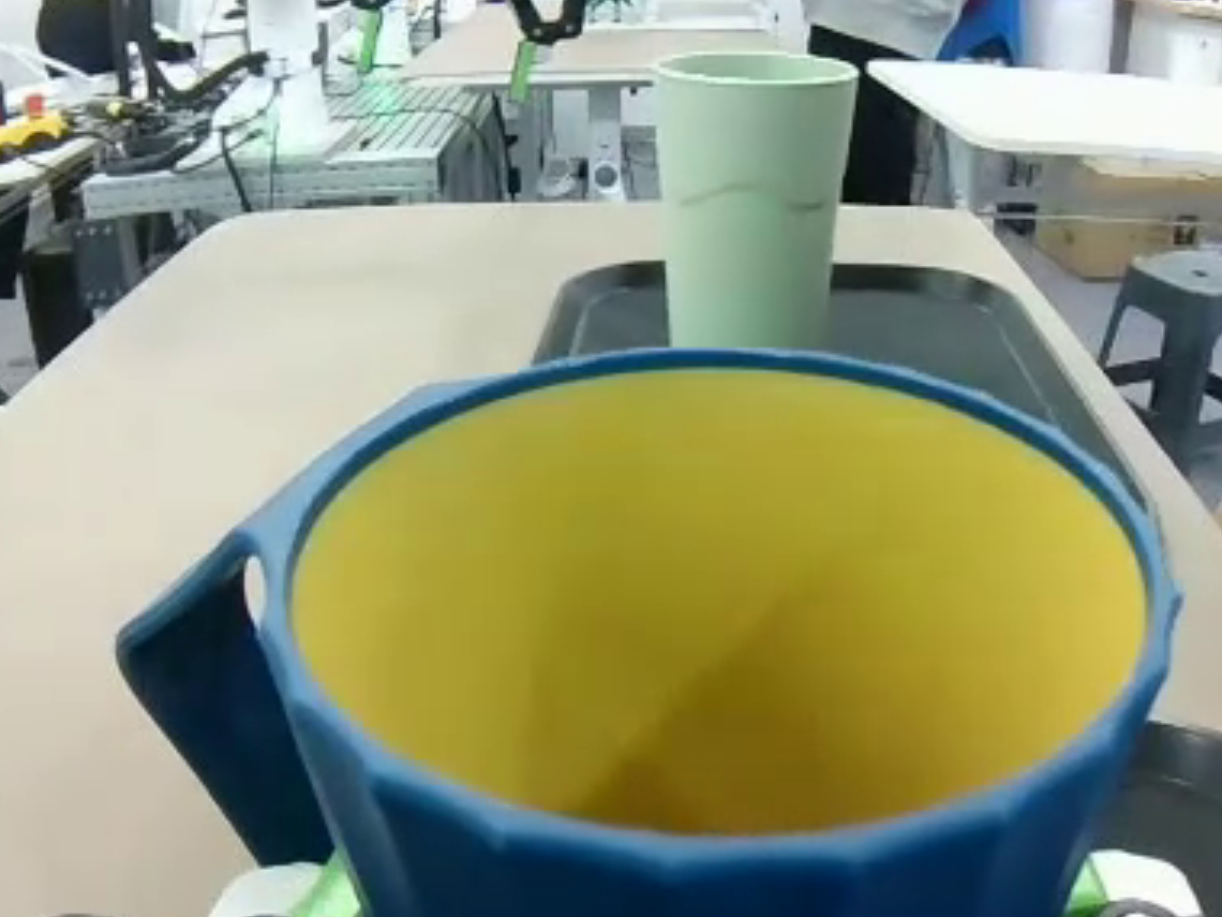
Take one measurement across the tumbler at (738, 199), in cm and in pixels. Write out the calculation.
True size ~ 7.5 cm
Edge pixels: (660, 199), (837, 199)
Size in the image = 837 - 660 = 177 px
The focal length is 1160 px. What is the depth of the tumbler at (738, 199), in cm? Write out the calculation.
Depth = focal length * true size / size in the image = 1160 * 7.5 / 177 = 49.2 cm
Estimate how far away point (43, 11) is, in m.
3.138
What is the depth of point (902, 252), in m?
0.778
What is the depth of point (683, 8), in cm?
219.6
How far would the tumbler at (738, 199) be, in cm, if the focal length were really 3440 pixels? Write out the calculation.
Depth = focal length * true size / size in the image = 3440 * 7.5 / 177 = 145.8 cm
